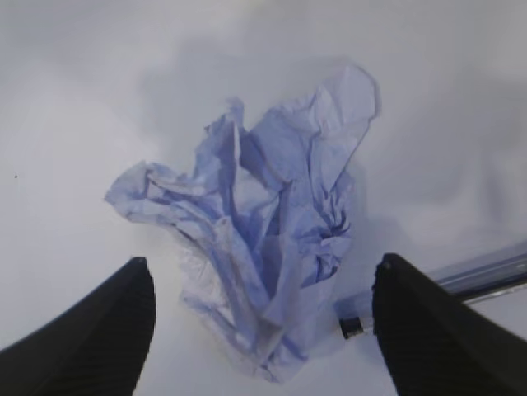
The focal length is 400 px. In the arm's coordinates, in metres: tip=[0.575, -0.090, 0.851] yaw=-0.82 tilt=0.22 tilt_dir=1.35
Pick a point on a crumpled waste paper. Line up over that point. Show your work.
Crumpled waste paper: at (263, 239)
Where the gripper would land: (261, 267)
Gap right in the image ≈ 0.001 m
Gap up in the image ≈ 0.007 m
Image right, in the arm's axes = (cos(yaw), sin(yaw)) = (cos(-0.82), sin(-0.82)) = (0.682, -0.731)
Image up, in the arm's axes = (-sin(yaw), cos(yaw)) = (0.731, 0.682)
Move = gap right * image right + gap up * image up = 0.001 * (0.682, -0.731) + 0.007 * (0.731, 0.682) = (0.006, 0.004) m
Goal = tip + move = (0.575, -0.090) + (0.006, 0.004) = (0.581, -0.086) m
Length of the move = sqrt(0.006^2 + 0.004^2) = 0.007 m
Lined up already (within 0.02 m)? 0.007 < 0.02, so yes
